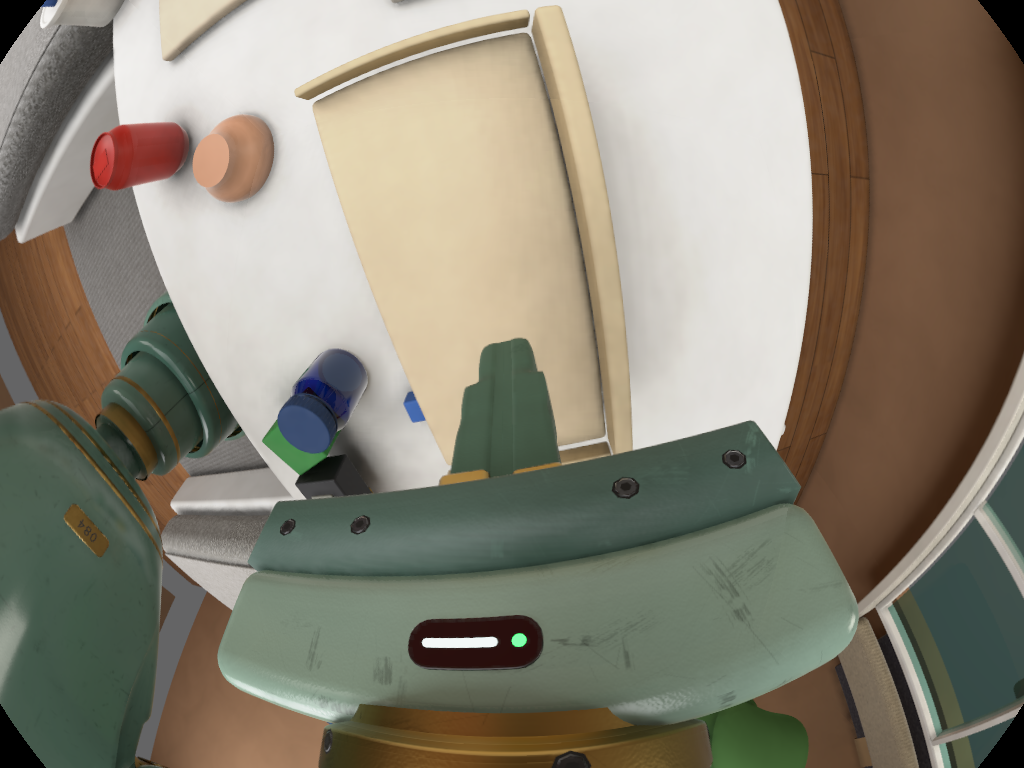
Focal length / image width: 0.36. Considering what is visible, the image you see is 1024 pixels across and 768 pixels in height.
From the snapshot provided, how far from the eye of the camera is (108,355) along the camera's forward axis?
102.8 cm

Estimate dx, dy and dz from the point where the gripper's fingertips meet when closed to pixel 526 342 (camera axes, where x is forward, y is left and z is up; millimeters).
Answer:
(-11, -6, 7)

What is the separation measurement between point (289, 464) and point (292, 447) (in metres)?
0.026

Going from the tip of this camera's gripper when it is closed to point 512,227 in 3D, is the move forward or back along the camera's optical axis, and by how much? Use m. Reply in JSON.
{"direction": "forward", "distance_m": 0.038}

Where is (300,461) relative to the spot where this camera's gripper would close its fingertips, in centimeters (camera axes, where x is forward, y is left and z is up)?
(13.1, 18.9, -7.9)

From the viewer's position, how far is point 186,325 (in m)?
0.260

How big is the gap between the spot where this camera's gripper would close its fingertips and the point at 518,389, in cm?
4.1

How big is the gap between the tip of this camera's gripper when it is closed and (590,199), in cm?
8.6

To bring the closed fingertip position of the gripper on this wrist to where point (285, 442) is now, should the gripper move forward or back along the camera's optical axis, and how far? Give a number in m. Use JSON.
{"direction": "forward", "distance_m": 0.119}

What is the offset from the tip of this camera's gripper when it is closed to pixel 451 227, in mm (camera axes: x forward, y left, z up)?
(37, 33, 78)

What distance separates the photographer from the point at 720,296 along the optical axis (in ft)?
0.851

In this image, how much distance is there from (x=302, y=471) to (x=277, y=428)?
0.051 meters

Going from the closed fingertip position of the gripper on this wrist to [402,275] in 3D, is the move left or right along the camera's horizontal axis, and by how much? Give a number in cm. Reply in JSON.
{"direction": "left", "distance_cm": 6.4}

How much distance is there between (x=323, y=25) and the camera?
5.54 inches

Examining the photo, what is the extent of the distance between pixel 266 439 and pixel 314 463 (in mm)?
50

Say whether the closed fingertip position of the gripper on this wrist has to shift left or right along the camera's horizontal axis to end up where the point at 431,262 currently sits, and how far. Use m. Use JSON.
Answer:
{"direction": "left", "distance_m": 0.046}

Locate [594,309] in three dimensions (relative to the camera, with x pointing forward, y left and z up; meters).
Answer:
(0.206, -0.048, 0.044)

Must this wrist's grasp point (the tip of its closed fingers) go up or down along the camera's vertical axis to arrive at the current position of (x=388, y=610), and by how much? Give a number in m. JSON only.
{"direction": "down", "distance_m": 0.044}

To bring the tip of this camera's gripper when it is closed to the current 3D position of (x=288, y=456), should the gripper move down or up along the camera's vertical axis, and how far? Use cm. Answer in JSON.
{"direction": "down", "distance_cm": 7.5}

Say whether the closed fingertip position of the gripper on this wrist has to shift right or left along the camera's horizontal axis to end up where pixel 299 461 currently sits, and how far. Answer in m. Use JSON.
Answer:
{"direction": "left", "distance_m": 0.190}
